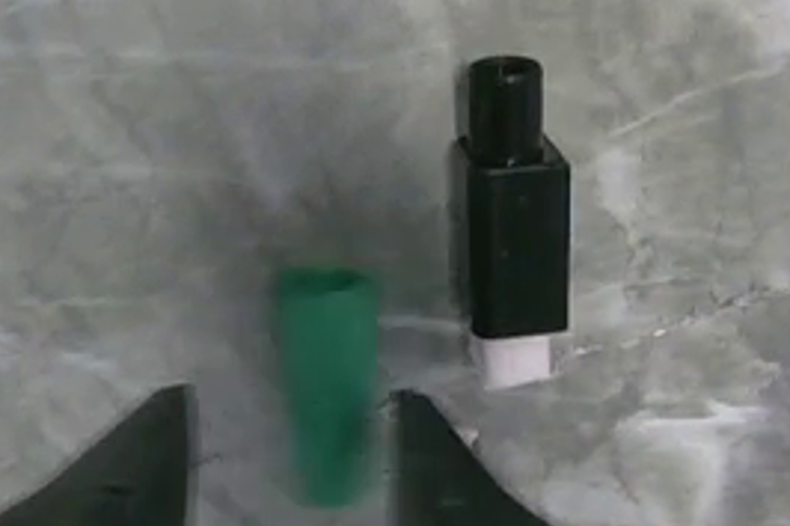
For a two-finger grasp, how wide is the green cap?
Approximately 12 mm.
